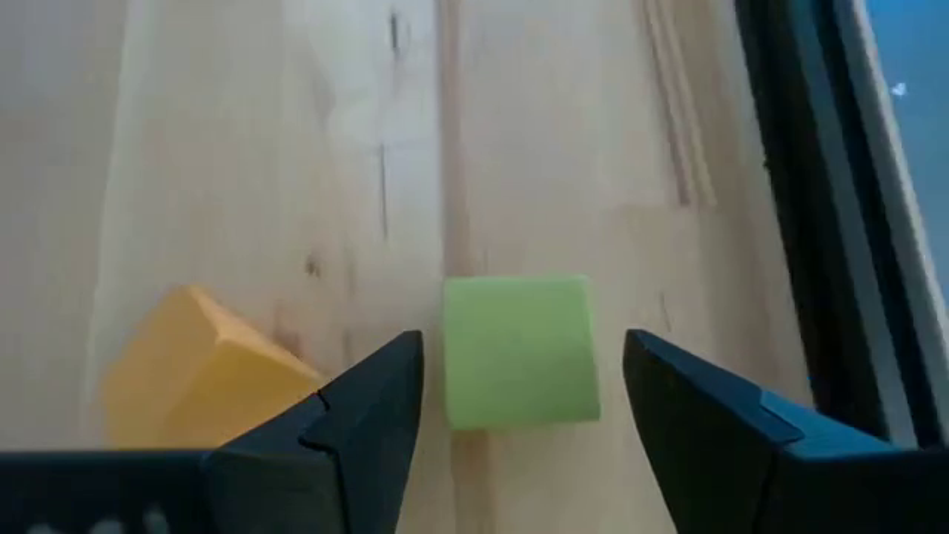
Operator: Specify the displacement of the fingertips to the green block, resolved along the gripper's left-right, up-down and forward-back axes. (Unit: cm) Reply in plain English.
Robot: The fingertips will meet the green block after a gripper-frame move of 0 centimetres left, 1 centimetre up and 1 centimetre back.
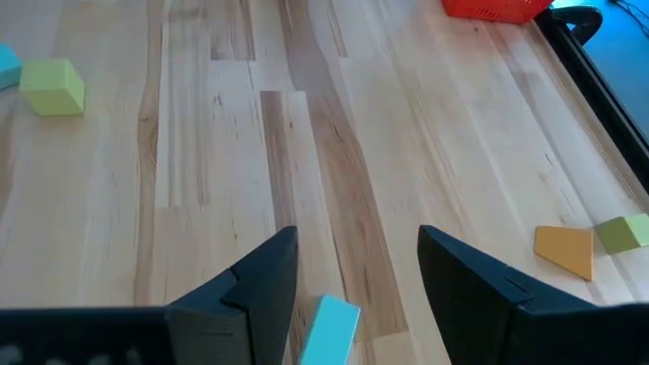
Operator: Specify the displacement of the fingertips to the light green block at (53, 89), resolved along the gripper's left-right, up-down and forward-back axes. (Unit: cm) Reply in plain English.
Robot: The fingertips will meet the light green block at (53, 89) after a gripper-frame move of 22 centimetres left, 4 centimetres up and 15 centimetres forward.
